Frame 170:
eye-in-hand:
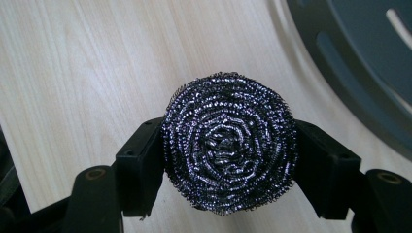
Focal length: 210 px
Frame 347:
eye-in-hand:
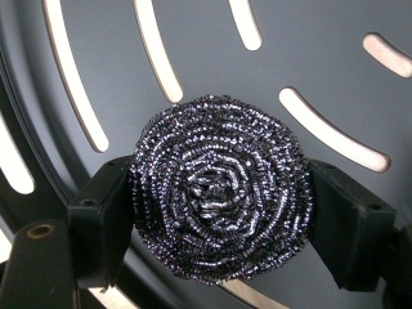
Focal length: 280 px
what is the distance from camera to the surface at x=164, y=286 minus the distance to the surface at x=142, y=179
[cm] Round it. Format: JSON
{"estimate_cm": 5}
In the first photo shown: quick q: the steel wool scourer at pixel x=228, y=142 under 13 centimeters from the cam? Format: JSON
{"estimate": true}
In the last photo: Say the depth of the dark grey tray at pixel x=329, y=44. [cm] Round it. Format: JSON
{"estimate_cm": 12}
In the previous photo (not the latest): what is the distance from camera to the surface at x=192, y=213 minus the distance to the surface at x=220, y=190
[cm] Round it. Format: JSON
{"estimate_cm": 7}
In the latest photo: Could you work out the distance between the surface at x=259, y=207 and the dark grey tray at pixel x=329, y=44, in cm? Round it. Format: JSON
{"estimate_cm": 8}
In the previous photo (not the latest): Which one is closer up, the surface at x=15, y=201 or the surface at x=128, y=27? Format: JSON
{"estimate": "surface at x=128, y=27"}
